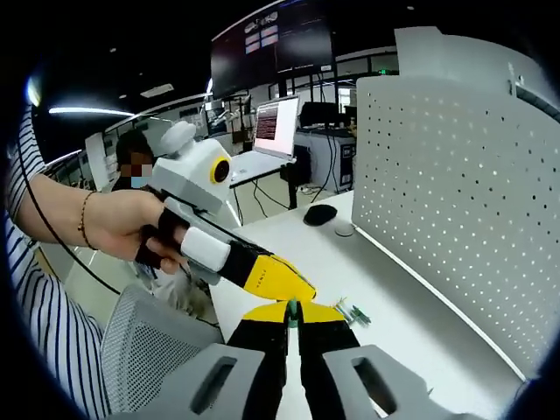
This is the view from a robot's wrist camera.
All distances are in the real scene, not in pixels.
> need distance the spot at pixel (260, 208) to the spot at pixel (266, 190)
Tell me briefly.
Close to 0.51 meters.
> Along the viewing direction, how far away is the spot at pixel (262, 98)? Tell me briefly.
I'd say 4.46 meters.
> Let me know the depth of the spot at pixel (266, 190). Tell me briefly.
Its depth is about 2.63 meters.
